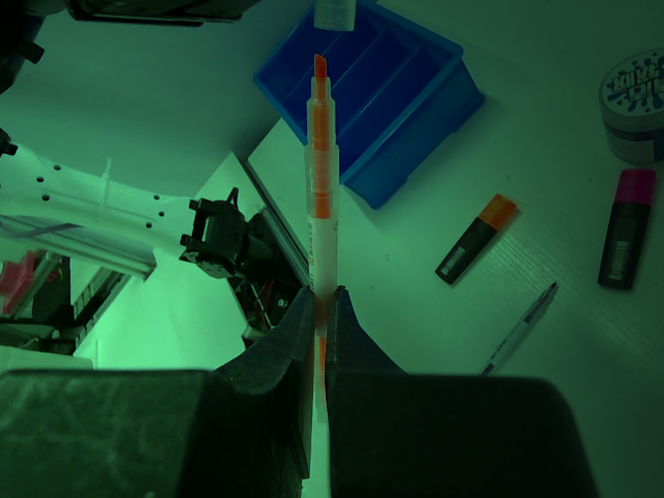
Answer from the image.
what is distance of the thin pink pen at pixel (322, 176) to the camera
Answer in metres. 0.121 metres.
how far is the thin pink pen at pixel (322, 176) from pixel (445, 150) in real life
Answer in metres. 0.406 metres.
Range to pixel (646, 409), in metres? 0.299 metres.
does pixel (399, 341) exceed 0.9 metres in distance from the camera No.
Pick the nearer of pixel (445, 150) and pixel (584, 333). Pixel (584, 333).
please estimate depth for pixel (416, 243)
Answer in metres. 0.473 metres.
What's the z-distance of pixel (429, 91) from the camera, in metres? 0.431 metres.
